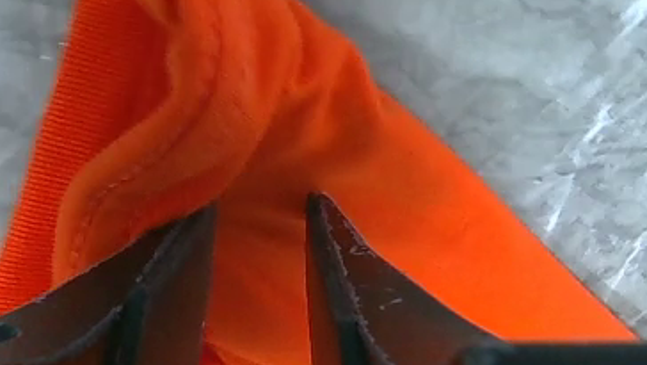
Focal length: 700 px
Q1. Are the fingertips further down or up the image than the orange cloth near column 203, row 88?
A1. The fingertips are further down in the image.

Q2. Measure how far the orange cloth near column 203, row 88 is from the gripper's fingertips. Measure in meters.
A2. It measures 0.037 meters.

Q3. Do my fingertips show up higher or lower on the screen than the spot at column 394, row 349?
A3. The fingertips are higher in the picture.

